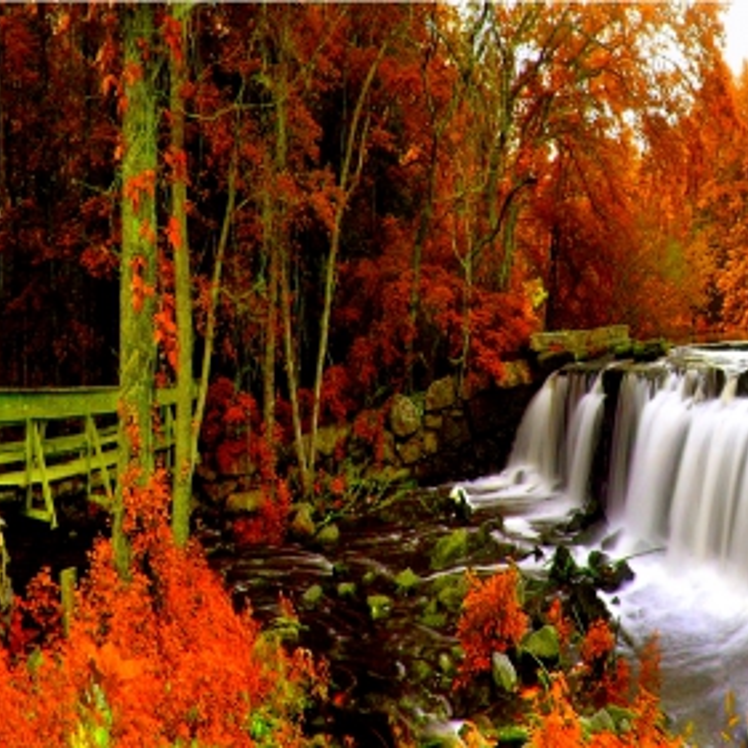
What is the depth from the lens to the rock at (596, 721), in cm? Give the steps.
Opposite edges: (581, 722), (615, 722)
Actual size parallel to the image plane ≈ 27.8 cm
Apparent size = 615 - 581 = 34 px
Focal length ≈ 790 px
Distance from the camera = focal length * actual size / apparent size = 790 * 27.8 / 34 = 645.9 cm
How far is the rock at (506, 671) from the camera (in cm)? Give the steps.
Opposite edges: (501, 652), (507, 692)
Actual size parallel to the image plane ≈ 38.7 cm
Apparent size = sqrt((507 - 501)^2 + (692 - 652)^2) = 40 px
Distance from the camera = focal length * actual size / apparent size = 790 * 38.7 / 40 = 764.3 cm
